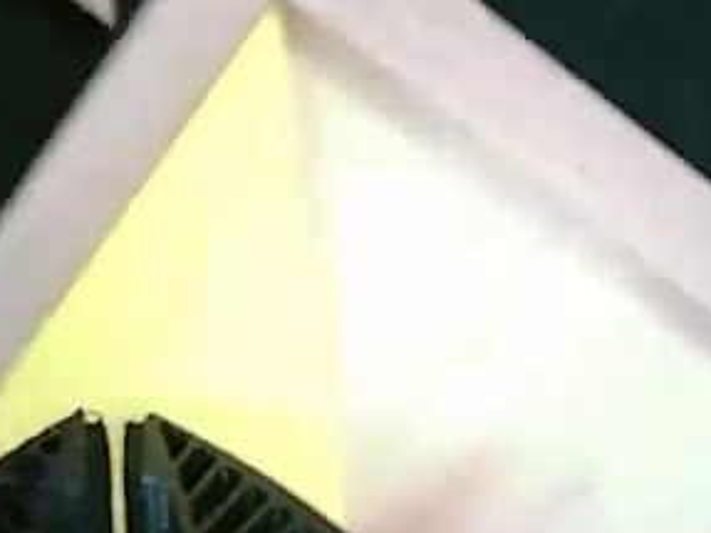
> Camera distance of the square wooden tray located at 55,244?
133 mm.
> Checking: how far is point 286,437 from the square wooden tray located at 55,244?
41 mm.
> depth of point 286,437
150 mm.
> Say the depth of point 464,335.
148 mm.
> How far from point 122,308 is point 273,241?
21 mm.
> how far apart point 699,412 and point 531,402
23 mm.
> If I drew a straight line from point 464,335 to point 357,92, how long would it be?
36 mm.
